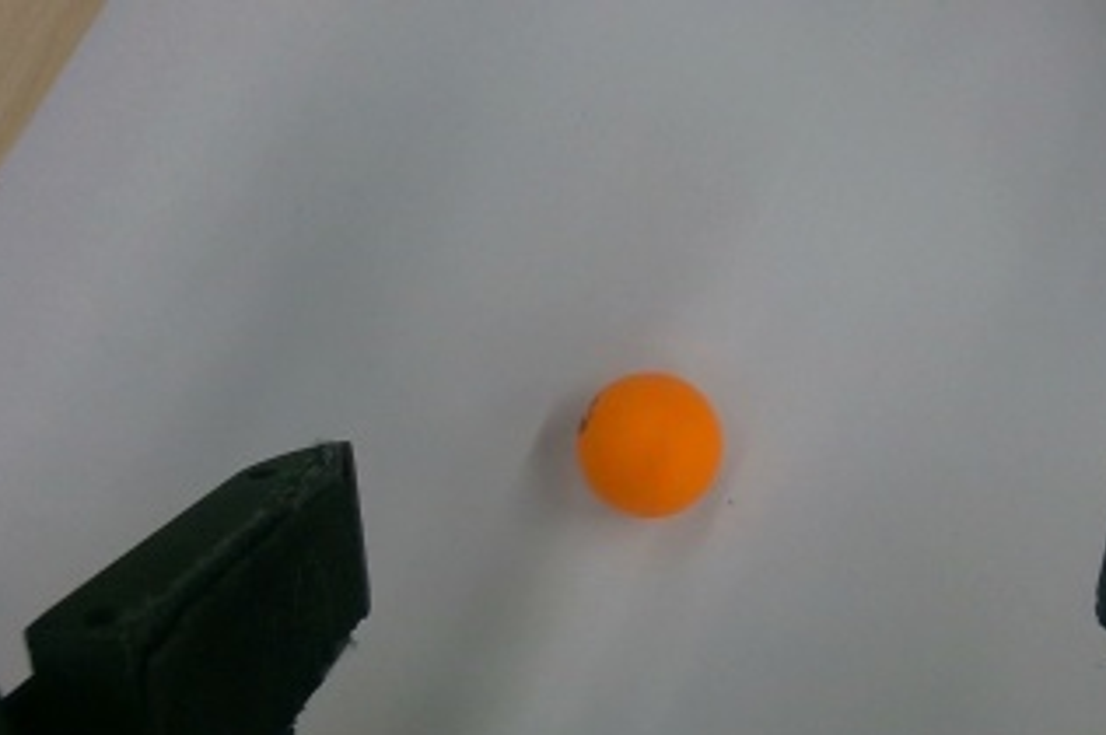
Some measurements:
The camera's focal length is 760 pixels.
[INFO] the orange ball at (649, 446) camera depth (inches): 7.8
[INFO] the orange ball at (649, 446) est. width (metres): 0.040
